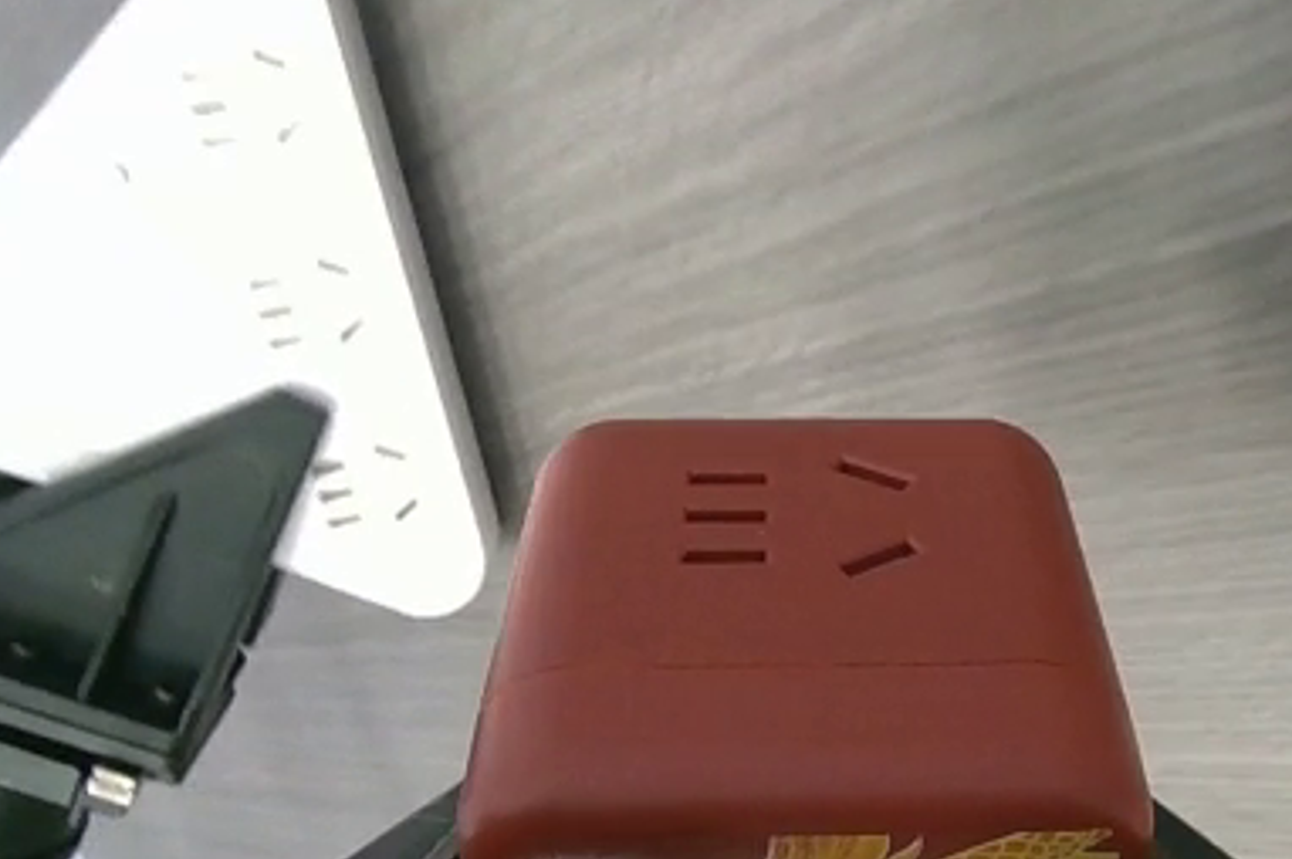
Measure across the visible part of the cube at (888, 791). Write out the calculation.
Real span ~ 5.3 cm
Endpoints: (465, 791), (1148, 791)
Span in pixels = 1148 - 465 = 683 px
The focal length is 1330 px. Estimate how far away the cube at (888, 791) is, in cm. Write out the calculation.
Distance from the camera = focal length * real span / span in pixels = 1330 * 5.3 / 683 = 10.3 cm
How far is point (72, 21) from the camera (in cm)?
37.1
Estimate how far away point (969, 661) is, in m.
0.11
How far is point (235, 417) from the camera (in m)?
0.28
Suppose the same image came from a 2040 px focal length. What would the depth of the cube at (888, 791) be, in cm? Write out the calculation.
Distance from the camera = focal length * real span / span in pixels = 2040 * 5.3 / 683 = 15.8 cm
